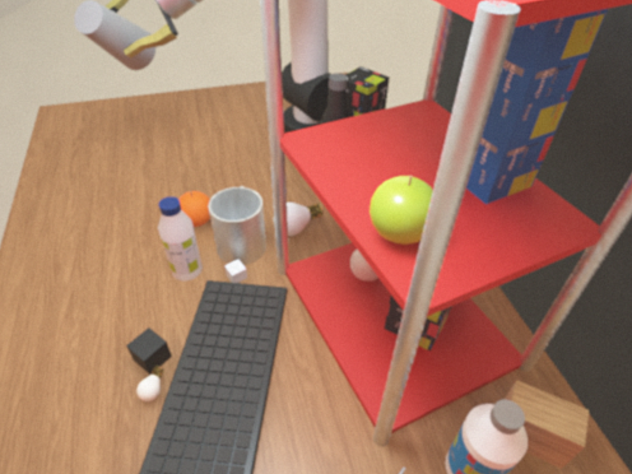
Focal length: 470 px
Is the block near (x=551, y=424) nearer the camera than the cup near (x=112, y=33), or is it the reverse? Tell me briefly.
The block, by the look of it.

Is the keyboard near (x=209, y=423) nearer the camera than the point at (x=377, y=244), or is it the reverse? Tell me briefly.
The point at (x=377, y=244), by the look of it.

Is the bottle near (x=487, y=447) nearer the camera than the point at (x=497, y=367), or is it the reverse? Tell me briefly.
The bottle near (x=487, y=447), by the look of it.

